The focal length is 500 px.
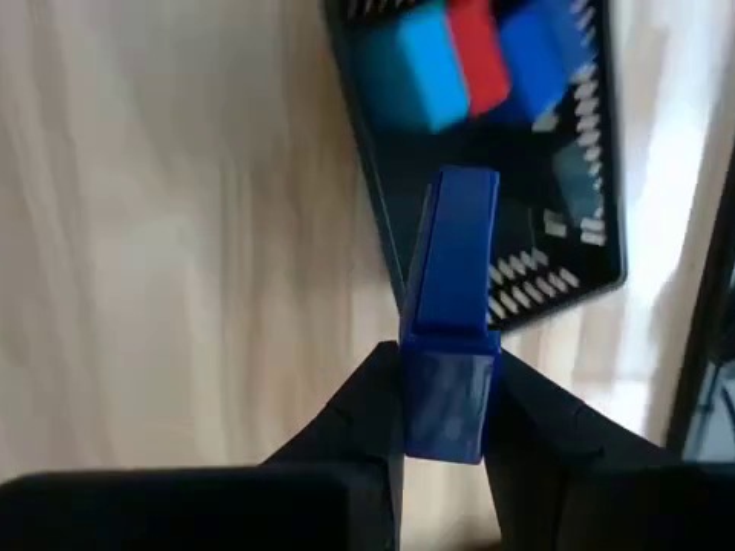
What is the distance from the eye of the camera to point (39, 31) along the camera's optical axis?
181mm

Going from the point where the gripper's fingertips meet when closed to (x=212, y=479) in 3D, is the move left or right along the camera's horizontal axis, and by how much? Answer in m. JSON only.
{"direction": "left", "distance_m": 0.029}

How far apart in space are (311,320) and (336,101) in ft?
0.339

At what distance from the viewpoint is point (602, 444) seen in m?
0.061

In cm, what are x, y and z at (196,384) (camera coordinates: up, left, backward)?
(-5.2, 8.0, -24.0)

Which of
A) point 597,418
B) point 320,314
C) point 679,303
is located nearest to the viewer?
point 597,418

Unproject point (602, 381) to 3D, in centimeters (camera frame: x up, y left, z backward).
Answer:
(-7.1, -15.7, -32.1)

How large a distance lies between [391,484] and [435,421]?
21 mm

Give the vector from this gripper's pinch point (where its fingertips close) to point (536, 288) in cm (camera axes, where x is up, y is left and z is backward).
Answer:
(1.2, -6.3, -12.5)

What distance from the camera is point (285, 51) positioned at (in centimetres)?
20.6

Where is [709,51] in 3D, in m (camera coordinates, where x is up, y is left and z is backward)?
(0.127, -0.193, -0.265)

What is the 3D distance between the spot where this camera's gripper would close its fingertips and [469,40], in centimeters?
11.1

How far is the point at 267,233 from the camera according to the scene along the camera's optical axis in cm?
22.7

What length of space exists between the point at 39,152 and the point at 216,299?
8.7 centimetres

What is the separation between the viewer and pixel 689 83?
0.268 meters

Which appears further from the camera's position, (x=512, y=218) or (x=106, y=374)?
(x=512, y=218)

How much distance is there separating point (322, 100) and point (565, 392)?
0.175m

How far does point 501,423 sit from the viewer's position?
0.080 m

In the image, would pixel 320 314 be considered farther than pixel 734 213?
No

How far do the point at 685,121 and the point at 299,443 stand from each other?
30.8 centimetres

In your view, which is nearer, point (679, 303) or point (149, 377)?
point (149, 377)

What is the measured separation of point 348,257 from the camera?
242 millimetres

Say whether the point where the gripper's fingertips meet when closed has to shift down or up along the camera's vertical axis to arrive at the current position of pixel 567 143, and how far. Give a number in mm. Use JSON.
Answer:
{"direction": "up", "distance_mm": 69}

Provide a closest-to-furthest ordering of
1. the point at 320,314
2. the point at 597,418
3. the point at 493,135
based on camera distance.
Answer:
the point at 597,418, the point at 493,135, the point at 320,314

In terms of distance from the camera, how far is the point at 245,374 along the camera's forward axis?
9.67 inches

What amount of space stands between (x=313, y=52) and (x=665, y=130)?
0.205 meters

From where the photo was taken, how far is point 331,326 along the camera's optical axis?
25.1 cm
